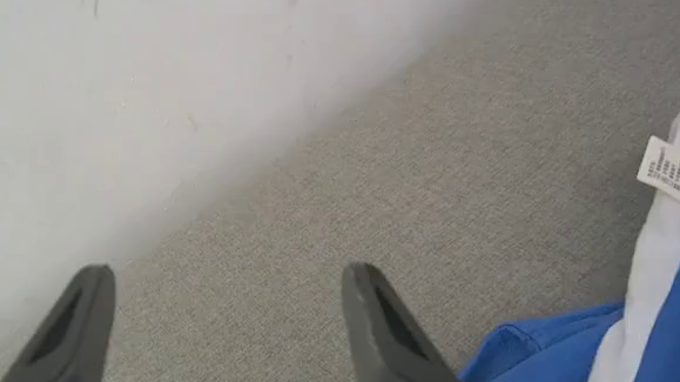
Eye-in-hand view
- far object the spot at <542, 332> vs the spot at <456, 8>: the spot at <456, 8>
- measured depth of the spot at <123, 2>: 0.392 metres
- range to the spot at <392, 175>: 0.382 metres
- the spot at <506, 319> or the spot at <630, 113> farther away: the spot at <630, 113>
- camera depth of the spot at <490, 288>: 0.303 metres
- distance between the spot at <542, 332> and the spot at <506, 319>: 0.034 metres
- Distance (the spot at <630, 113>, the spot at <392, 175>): 0.141 metres
